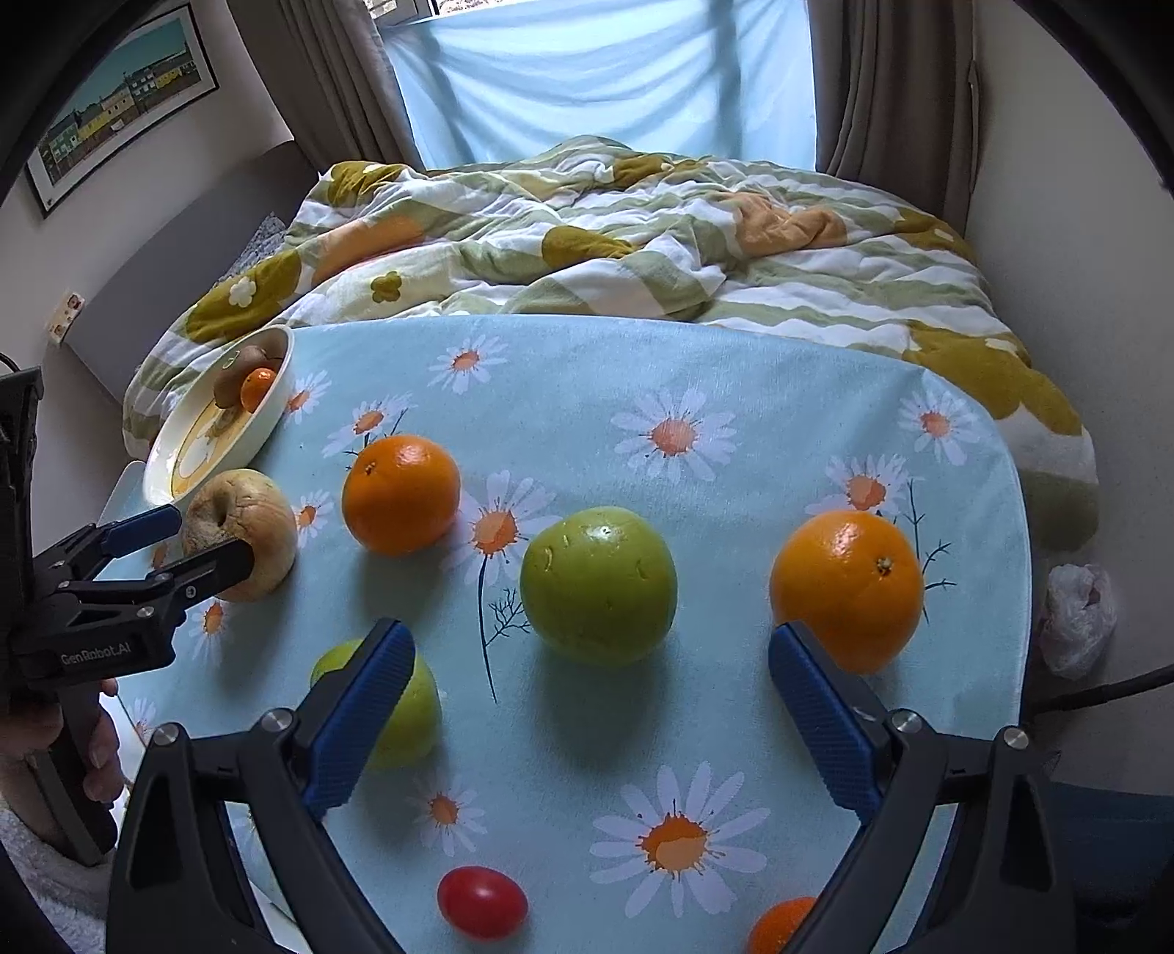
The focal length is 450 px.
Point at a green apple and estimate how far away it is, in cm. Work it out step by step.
Pixel: (596, 574)
Edge pixels: (520, 585), (676, 585)
Span in pixels = 676 - 520 = 156 px
Actual span: about 5.1 cm
Depth = focal length * actual span / span in pixels = 450 * 5.1 / 156 = 14.7 cm
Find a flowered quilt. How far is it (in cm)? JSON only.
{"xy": [739, 240], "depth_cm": 59.1}
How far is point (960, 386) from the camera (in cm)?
31.4
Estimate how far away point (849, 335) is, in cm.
42.7
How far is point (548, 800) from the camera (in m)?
0.142
